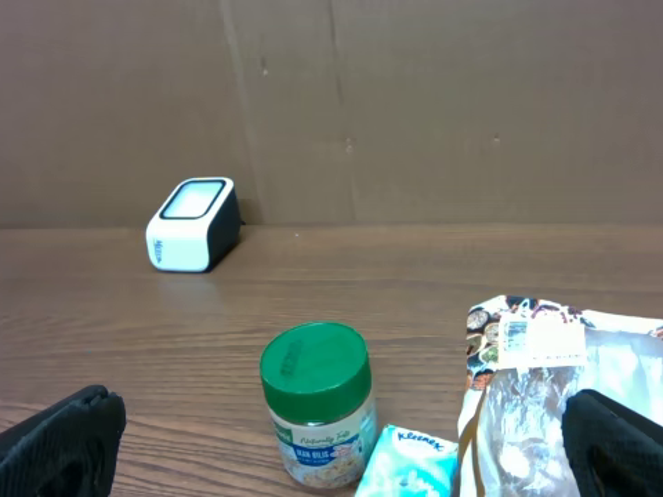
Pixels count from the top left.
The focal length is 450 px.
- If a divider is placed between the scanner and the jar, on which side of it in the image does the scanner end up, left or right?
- left
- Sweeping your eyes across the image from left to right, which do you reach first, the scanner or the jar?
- the scanner
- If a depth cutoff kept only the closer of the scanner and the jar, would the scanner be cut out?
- yes
